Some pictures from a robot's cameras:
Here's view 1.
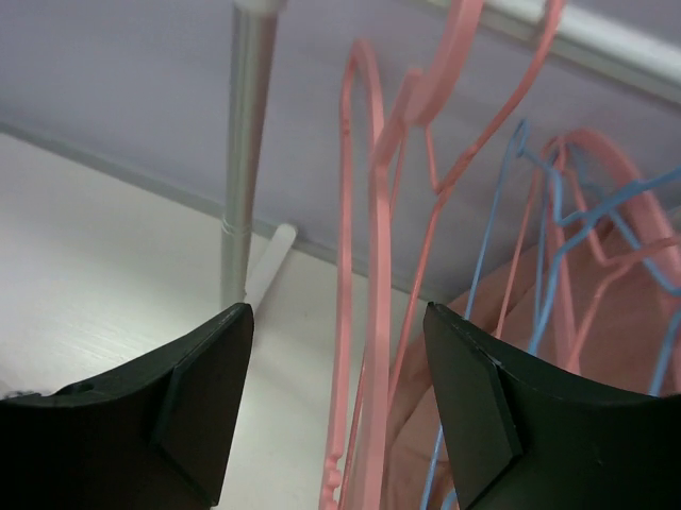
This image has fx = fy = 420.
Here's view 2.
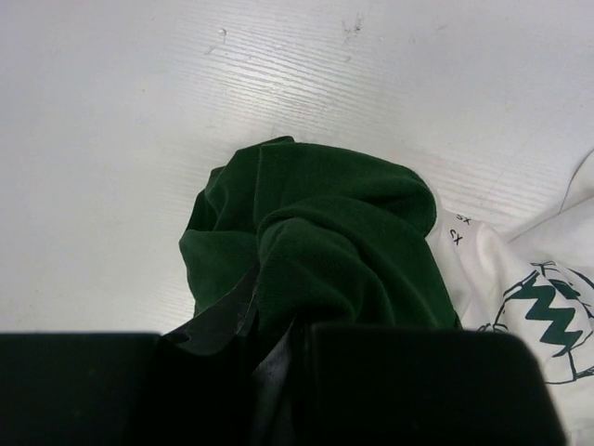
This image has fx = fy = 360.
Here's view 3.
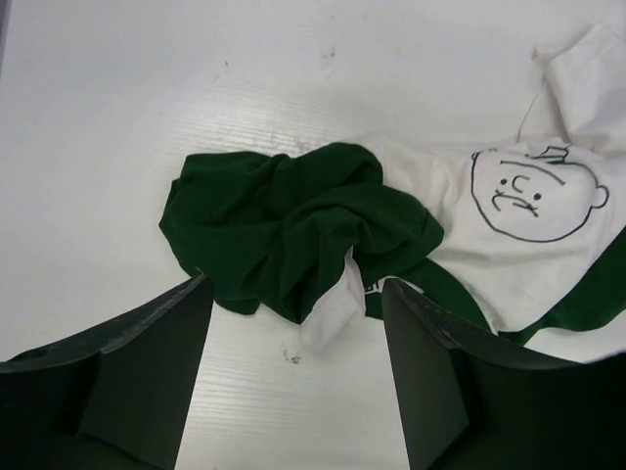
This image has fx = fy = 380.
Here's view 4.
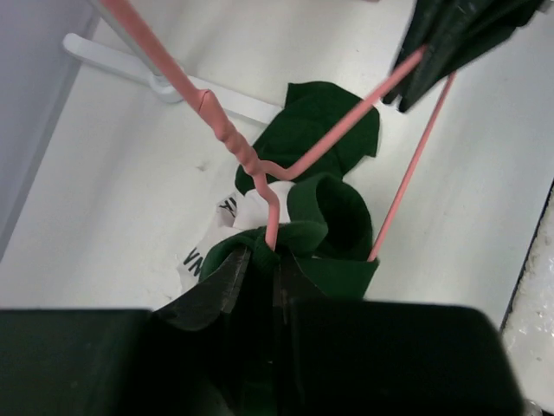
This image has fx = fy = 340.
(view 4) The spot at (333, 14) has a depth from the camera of 48.0 cm.
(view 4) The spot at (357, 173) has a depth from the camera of 45.6 cm.
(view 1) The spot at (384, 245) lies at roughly 19.7 cm from the camera.
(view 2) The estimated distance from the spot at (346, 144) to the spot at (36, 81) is 23.5 cm.
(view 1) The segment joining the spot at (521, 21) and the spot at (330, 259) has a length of 50.3 cm.
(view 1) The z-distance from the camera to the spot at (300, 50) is 40.9 cm.
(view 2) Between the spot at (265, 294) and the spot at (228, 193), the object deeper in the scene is the spot at (228, 193).
